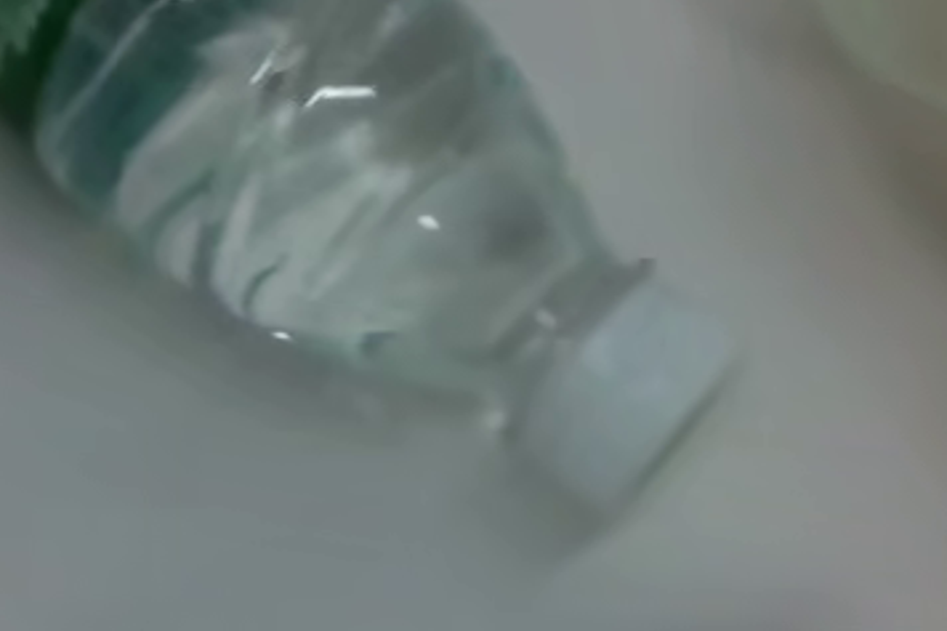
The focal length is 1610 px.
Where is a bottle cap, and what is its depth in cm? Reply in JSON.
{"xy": [623, 392], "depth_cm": 21.1}
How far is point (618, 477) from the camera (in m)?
0.215
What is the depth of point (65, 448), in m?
0.245
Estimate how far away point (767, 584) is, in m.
0.245
